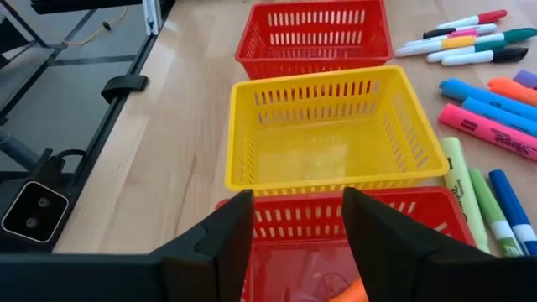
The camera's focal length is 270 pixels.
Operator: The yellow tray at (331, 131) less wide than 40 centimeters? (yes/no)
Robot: yes
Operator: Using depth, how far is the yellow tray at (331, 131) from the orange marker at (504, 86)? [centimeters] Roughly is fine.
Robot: 18
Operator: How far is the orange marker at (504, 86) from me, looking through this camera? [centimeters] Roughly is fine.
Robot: 26
